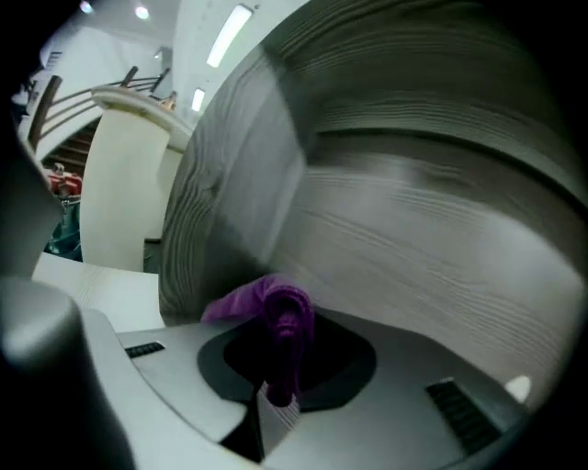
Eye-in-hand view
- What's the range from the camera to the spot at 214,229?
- roughly 5.4 inches
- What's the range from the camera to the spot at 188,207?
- roughly 4.5 inches
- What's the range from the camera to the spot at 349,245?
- roughly 4.6 inches
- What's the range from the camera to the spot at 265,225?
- roughly 6.9 inches
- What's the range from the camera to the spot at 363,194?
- roughly 4.6 inches
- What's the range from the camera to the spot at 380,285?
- roughly 3.7 inches
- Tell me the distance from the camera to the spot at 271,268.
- roughly 7.1 inches
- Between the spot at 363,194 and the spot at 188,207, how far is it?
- roughly 6.5 inches
